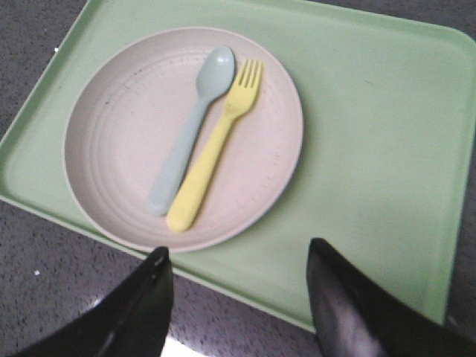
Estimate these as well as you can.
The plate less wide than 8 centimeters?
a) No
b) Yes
a) No

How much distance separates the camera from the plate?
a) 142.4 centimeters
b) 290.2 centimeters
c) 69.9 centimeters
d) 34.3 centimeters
d) 34.3 centimeters

